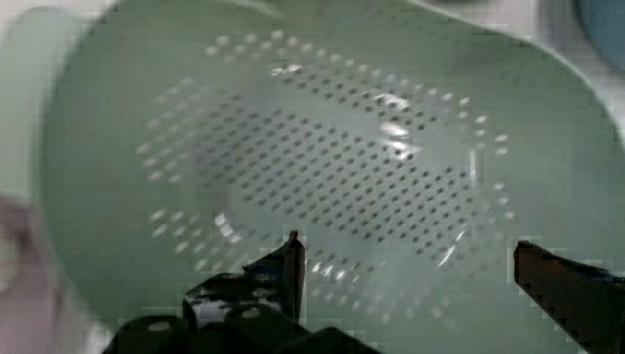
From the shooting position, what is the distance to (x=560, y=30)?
1.012 feet

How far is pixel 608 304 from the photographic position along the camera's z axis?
0.119m

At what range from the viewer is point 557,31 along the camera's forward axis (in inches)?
12.16

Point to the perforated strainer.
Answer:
(332, 148)

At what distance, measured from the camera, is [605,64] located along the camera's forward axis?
1.003 feet

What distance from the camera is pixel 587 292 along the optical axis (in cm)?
12.9

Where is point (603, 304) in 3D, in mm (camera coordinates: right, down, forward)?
(76, 35, 121)

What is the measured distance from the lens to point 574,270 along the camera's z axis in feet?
0.446

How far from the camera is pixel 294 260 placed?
139 mm

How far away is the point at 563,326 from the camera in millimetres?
140

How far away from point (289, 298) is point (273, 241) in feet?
0.504

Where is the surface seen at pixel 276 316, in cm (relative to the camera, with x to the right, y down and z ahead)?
(-1.0, 3.2, 10.2)
